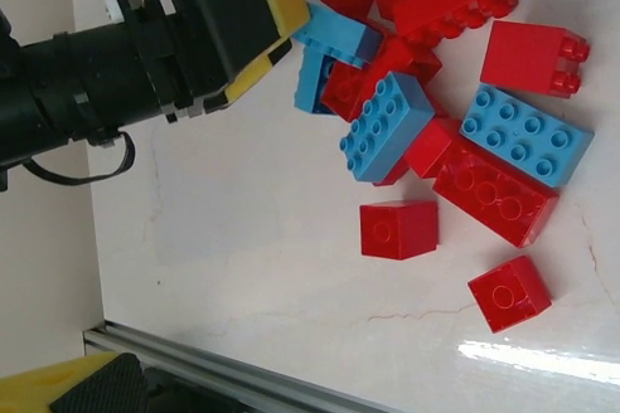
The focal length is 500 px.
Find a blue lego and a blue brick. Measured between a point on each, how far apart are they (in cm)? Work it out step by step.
Blue lego: at (339, 37), depth ≈ 29.6 cm
Blue brick: at (524, 136), depth ≈ 25.9 cm
Offset across the image ≈ 11.9 cm
Depth offset = 29.6 - 25.9 = 3.7 cm
Total distance = √(offset across the image² + depth offset²) = √(11.9² + 3.7²) = 12.5 cm
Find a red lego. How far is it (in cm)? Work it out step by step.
Location: (533, 58)
Edge pixels: (487, 52), (578, 65)
Size in the image = √((578 - 487)² + (65 - 52)²) = 92 px
Physical size ≈ 4.5 cm
Depth = focal length · physical size / size in the image = 500 · 4.5 / 92 = 24.5 cm
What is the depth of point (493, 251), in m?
0.298
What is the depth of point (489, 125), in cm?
27.2
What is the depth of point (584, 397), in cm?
27.0
